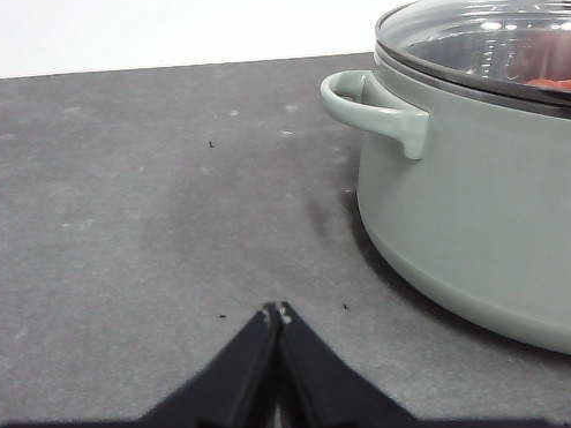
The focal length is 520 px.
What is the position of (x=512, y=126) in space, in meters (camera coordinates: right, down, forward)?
(0.092, -0.035, 0.214)

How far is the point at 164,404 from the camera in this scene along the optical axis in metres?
0.09

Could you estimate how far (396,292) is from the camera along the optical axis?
0.32 metres

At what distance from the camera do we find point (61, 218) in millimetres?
400

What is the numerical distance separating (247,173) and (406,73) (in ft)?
0.74

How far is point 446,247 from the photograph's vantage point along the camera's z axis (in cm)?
25.9

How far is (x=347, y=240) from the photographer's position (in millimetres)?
366

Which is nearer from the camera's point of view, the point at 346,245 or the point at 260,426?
the point at 260,426

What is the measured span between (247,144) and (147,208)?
5.37 inches

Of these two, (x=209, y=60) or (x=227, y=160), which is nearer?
(x=227, y=160)

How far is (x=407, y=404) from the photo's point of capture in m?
0.25

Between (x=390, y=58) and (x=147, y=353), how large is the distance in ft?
0.66

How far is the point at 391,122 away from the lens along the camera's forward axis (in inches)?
9.67

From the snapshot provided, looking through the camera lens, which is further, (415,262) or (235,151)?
(235,151)

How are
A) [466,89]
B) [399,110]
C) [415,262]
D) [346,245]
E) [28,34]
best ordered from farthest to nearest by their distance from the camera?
[28,34]
[346,245]
[415,262]
[399,110]
[466,89]

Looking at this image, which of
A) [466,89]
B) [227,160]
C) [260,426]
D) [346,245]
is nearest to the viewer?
[260,426]

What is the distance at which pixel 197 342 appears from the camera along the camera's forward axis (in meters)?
0.29

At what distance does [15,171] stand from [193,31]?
1.203 feet

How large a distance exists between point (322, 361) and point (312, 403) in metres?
0.01

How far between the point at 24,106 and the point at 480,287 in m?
0.57

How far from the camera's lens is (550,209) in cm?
21.8

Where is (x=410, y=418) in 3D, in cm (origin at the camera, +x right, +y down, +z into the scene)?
(1.9, 3.1, 7.9)

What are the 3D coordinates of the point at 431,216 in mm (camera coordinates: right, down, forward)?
(72, 1, 260)
